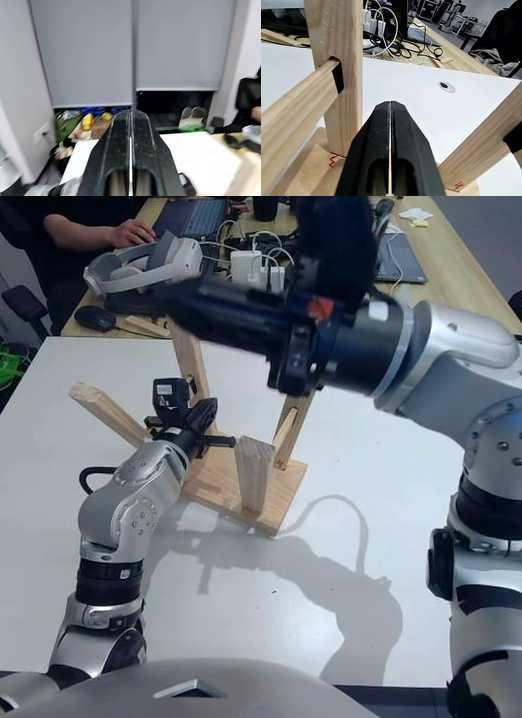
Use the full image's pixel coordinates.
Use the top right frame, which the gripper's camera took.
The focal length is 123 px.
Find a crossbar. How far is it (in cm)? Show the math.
Position in the image: (297, 106)
Edges: (268, 107), (308, 135)
Apparent size = sqrt((308 - 268)^2 + (135 - 107)^2) = 49 px
True size: about 2.3 cm
Distance from the camera = focal length * true size / apparent size = 123 * 2.3 / 49 = 5.8 cm
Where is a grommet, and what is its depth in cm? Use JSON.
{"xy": [445, 85], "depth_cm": 41.4}
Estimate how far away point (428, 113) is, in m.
0.29
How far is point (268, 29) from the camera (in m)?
0.35
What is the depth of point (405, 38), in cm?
70.2
